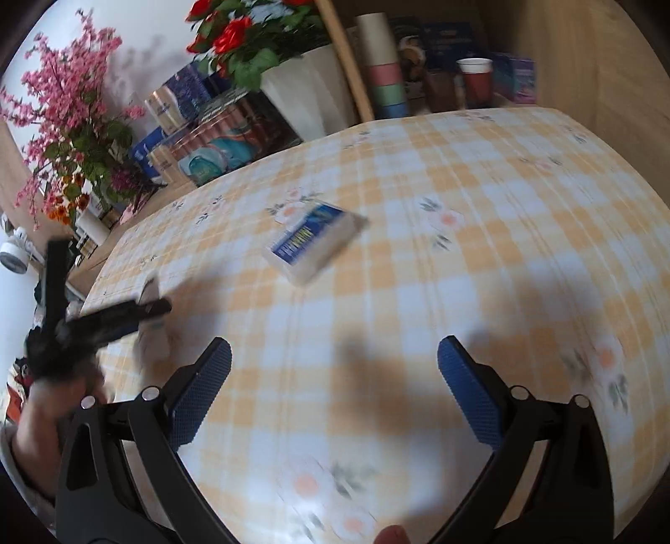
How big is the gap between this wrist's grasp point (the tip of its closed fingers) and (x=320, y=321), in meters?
0.063

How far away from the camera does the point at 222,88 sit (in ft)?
1.803

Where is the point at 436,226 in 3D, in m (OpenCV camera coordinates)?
(0.087, -0.036, 0.211)

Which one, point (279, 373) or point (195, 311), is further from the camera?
point (195, 311)

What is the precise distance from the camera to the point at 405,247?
0.681ft

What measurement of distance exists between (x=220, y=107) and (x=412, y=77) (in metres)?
0.481

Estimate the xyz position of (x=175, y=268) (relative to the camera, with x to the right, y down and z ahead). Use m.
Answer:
(-0.232, 0.000, 0.321)

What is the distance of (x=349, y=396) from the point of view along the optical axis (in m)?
0.148

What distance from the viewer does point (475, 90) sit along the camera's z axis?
355mm

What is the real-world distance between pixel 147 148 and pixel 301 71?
0.745 metres

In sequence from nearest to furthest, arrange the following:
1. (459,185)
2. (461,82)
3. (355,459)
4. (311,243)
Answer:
(355,459) → (311,243) → (459,185) → (461,82)

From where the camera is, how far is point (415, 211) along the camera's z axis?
0.758 feet

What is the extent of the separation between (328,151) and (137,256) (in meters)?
0.430

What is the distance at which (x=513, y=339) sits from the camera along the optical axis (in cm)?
13.1

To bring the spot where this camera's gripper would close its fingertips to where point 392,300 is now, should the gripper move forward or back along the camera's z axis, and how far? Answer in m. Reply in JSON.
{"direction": "forward", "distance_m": 0.052}

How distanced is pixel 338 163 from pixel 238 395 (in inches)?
11.99

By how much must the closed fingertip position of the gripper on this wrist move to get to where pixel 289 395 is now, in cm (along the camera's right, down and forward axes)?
(-3.3, 5.0, 3.1)

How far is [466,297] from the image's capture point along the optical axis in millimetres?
162

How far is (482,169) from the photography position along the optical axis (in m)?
0.240

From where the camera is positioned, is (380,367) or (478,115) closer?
(380,367)

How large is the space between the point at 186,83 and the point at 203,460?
0.800m

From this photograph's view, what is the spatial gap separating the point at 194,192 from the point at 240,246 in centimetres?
32.9

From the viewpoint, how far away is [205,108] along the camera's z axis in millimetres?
537

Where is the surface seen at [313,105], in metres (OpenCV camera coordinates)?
(-0.041, -0.300, 0.407)

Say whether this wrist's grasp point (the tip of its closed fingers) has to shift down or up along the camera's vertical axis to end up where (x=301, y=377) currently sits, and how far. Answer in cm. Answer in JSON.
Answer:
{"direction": "down", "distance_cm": 3.8}

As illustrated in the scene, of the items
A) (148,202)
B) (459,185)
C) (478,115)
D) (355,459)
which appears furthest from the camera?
(148,202)

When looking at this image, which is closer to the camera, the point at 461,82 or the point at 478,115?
the point at 478,115
